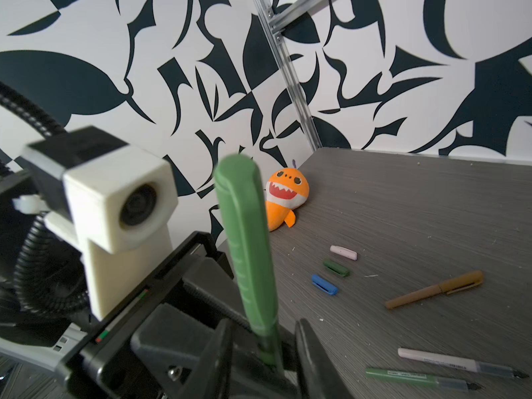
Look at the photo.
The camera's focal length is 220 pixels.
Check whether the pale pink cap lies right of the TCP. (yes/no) yes
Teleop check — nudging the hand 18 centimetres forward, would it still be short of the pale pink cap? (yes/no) yes
